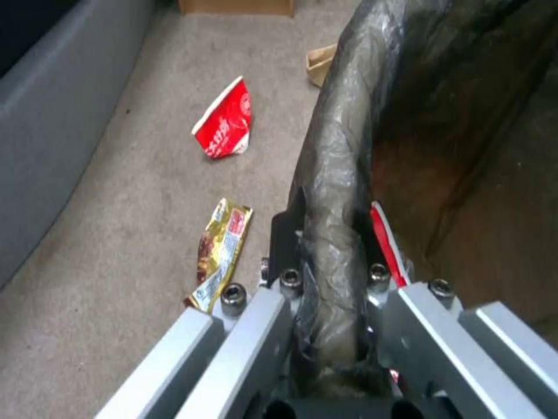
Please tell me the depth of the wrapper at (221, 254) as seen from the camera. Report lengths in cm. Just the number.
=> 50
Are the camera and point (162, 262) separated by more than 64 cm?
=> No.
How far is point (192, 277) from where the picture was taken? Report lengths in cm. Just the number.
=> 49
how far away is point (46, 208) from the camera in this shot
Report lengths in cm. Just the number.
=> 52
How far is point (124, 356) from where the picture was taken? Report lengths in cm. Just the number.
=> 43
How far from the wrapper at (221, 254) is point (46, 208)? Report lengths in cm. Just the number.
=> 34
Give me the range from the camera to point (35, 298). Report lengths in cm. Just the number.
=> 47
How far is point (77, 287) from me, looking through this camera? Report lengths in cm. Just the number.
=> 48
